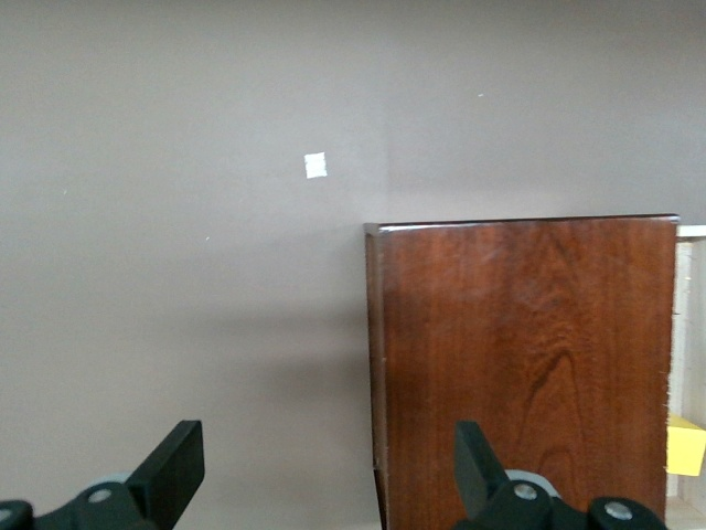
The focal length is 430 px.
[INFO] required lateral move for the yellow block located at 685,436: Right.
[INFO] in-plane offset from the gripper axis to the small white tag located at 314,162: Left by 0.04 m / up by 0.16 m.
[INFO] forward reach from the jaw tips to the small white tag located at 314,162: 0.39 m.
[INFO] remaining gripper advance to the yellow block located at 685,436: 0.25 m.
